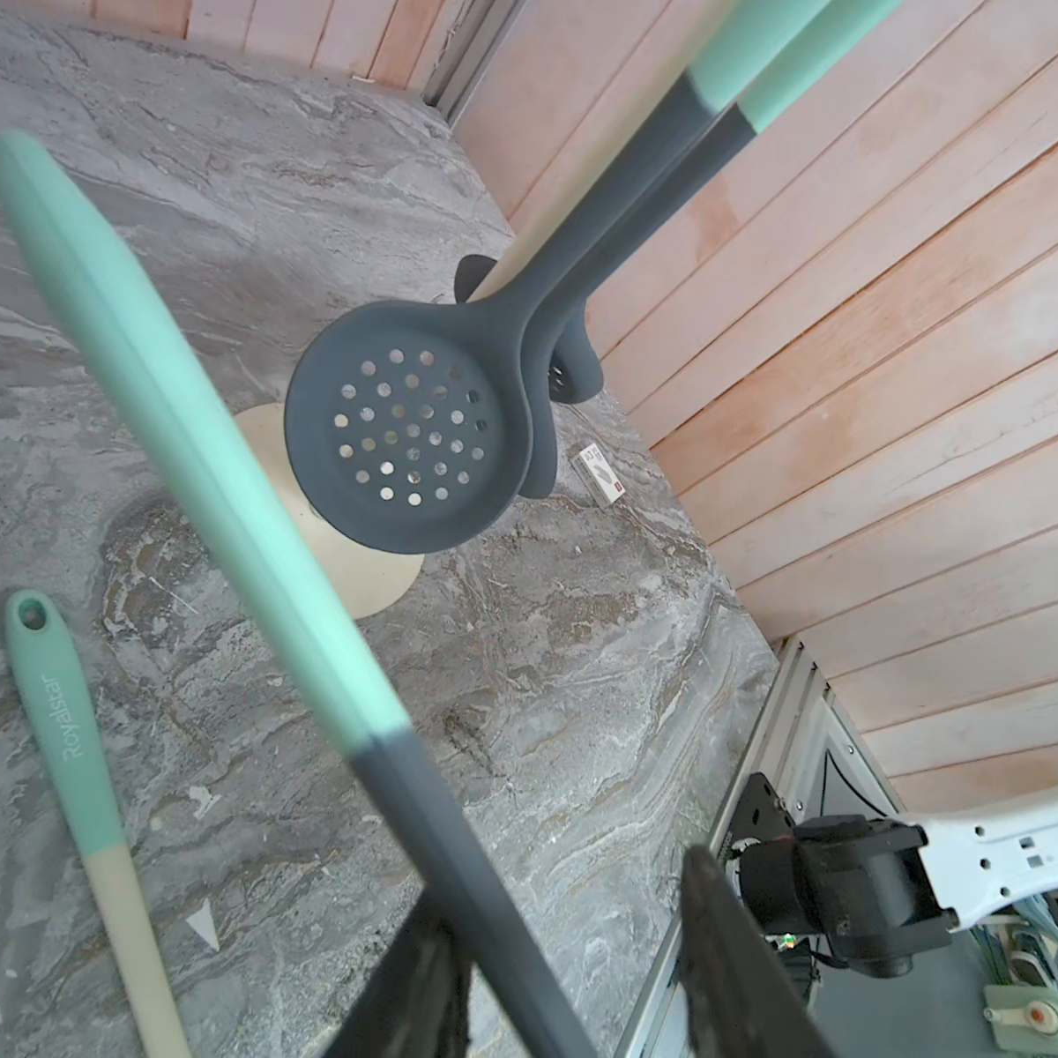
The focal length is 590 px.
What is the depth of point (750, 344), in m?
0.640
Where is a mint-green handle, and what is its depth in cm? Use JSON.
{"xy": [99, 292], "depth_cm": 5.7}
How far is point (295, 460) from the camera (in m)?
0.246
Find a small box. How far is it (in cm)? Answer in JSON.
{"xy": [599, 475], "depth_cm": 56.7}
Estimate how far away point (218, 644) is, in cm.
30.3
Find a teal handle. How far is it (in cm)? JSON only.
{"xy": [46, 666], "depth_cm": 24.9}
